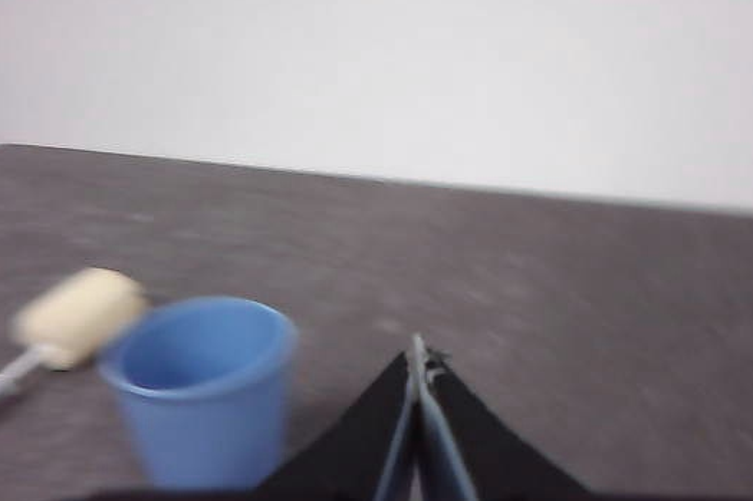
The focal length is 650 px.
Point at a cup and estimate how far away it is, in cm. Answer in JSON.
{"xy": [197, 373], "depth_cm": 34.2}
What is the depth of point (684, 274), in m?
0.591
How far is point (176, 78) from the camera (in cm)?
84.9
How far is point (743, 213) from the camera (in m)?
0.723
